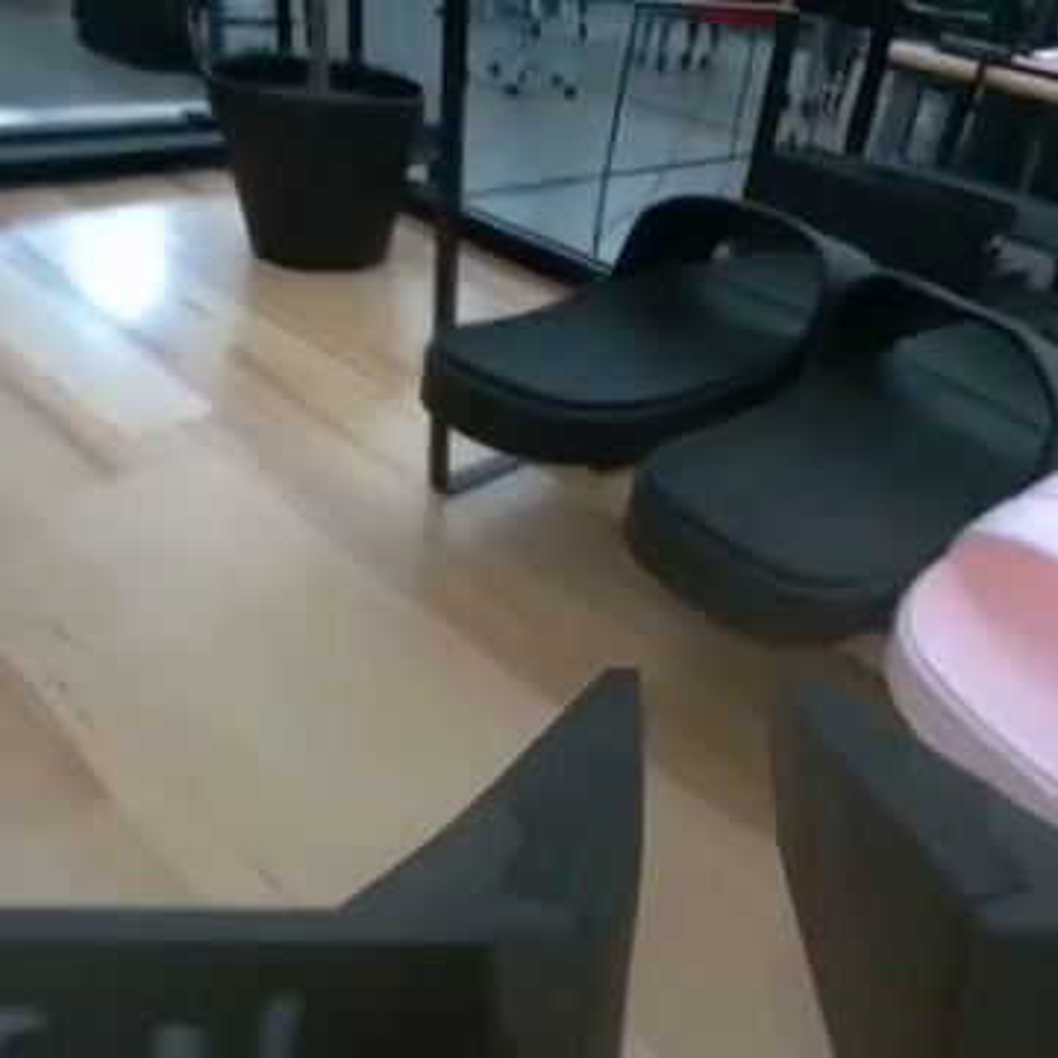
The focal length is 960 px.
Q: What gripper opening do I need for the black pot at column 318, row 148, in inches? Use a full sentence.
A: To fit around the black pot at column 318, row 148, the fingers should spread 3.8 inches.
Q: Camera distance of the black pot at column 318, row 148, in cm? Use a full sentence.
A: The black pot at column 318, row 148 is at a depth of 50.0 centimeters.
